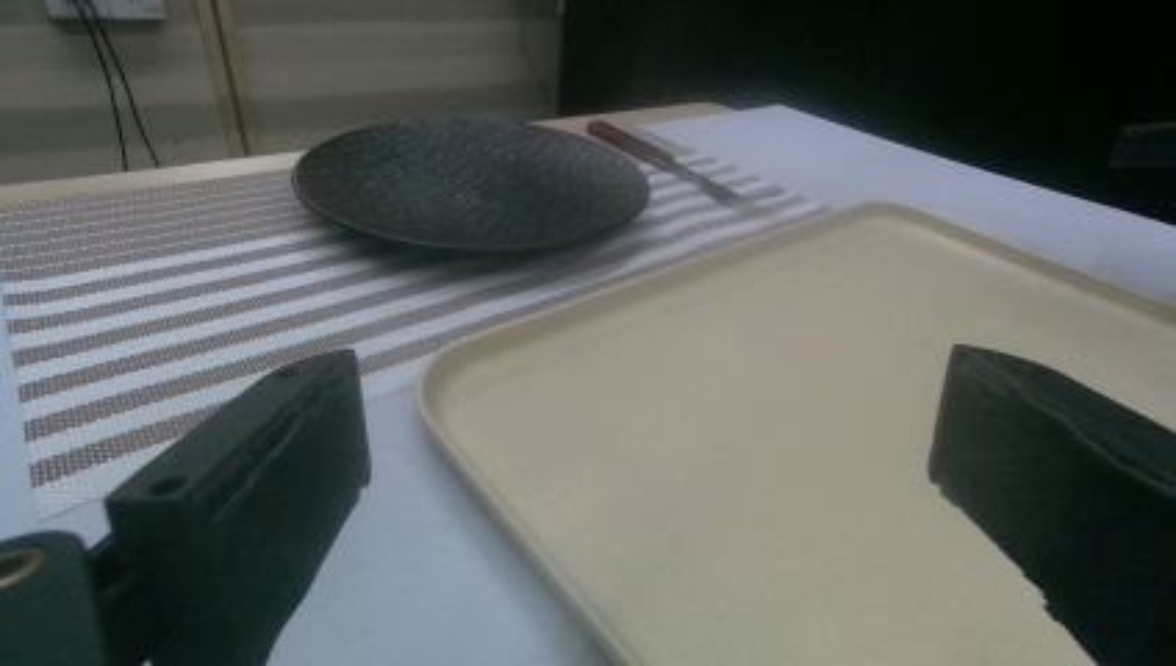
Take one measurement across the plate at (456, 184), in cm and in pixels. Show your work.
Physical size ≈ 20.5 cm
Opposite edges: (295, 183), (647, 183)
Size in pixels = 647 - 295 = 352 px
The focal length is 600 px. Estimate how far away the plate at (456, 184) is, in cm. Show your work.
Distance from the camera = focal length * physical size / size in pixels = 600 * 20.5 / 352 = 34.9 cm
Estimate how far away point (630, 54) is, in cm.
147.3
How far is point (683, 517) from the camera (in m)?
0.194
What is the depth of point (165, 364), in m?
0.231
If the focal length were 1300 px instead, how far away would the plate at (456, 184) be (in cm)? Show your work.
Distance from the camera = focal length * physical size / size in pixels = 1300 * 20.5 / 352 = 75.7 cm
